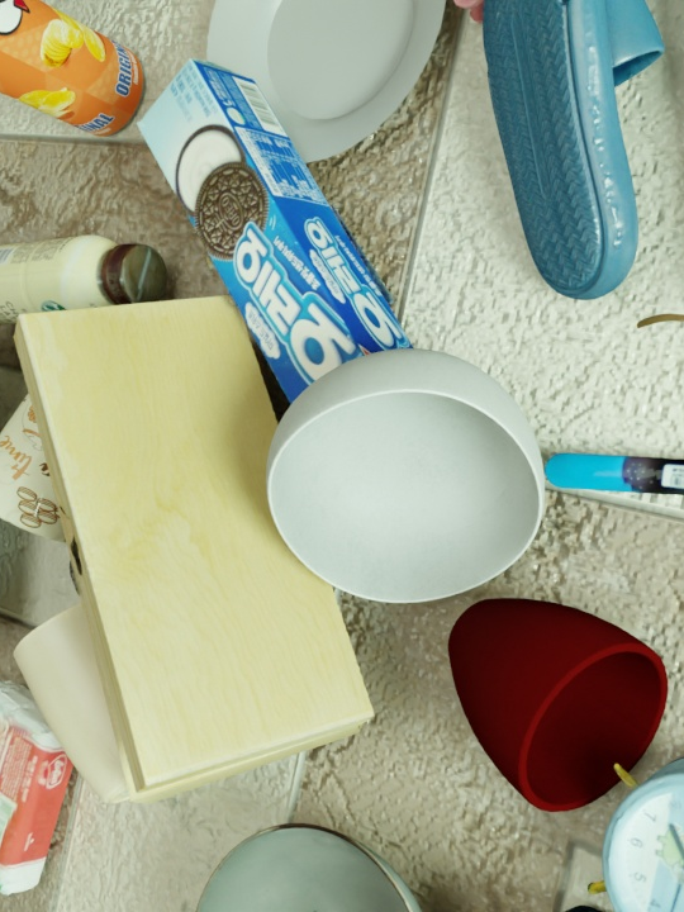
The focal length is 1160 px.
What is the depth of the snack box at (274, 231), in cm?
64.9
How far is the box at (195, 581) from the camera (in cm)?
61.4
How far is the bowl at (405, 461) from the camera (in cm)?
57.6
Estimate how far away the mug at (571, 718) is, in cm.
55.2
